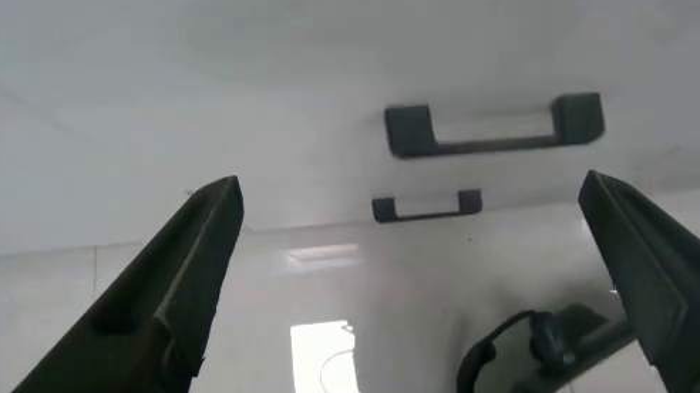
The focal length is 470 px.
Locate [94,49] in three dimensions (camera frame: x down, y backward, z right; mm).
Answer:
(-62, -205, -107)

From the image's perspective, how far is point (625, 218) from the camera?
10.5 cm

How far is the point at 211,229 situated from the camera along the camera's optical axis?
0.365 ft

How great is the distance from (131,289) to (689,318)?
0.104 meters

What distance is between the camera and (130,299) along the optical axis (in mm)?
89

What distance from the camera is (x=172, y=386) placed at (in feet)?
0.290

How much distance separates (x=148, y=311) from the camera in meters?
0.088

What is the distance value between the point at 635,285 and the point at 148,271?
0.103m

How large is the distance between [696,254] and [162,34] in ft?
0.650

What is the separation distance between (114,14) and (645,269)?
0.641 ft

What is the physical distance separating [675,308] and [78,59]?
0.764ft

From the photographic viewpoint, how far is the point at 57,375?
73 millimetres

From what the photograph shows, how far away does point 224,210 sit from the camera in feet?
0.395

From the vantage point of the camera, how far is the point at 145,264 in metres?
0.096

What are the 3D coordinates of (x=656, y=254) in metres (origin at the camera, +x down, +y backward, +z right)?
(0.012, -0.093, 0.064)

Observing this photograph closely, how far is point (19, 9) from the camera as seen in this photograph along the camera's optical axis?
0.180 metres

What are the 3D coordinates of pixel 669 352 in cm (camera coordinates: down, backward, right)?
(3.1, -8.7, 6.3)
